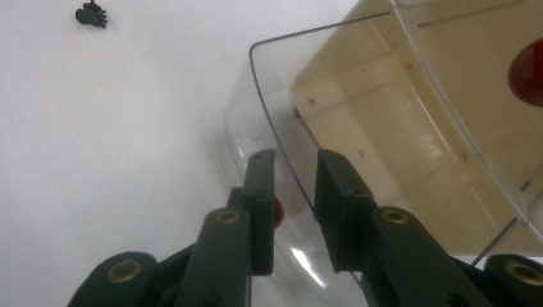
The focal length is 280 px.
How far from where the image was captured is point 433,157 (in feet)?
0.741

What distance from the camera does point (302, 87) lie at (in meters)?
0.192

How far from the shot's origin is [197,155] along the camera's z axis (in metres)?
0.168

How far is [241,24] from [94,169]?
0.145m

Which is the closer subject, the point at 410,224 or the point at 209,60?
the point at 410,224

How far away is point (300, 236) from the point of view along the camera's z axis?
158 mm

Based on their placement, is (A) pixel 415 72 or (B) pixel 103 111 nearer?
(B) pixel 103 111

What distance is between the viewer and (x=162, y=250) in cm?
14.5

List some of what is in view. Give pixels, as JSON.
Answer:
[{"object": "clear door", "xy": [269, 115]}]

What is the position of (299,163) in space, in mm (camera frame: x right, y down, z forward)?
(18, 6, 184)

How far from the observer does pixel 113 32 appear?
17.1 centimetres

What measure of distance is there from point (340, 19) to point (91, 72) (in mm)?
214

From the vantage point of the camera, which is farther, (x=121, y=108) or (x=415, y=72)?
(x=415, y=72)

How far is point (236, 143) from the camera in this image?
6.96 inches

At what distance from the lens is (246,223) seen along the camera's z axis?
0.067 m

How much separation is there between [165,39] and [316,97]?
0.109m

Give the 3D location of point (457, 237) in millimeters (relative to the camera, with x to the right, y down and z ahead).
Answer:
(134, 60, 199)

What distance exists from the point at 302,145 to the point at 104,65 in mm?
131
